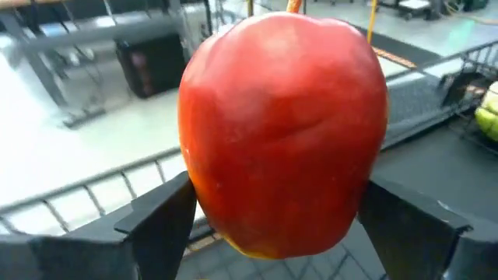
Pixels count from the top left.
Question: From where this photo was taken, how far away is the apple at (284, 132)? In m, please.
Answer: 0.065 m.

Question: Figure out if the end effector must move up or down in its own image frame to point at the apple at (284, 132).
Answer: Up.

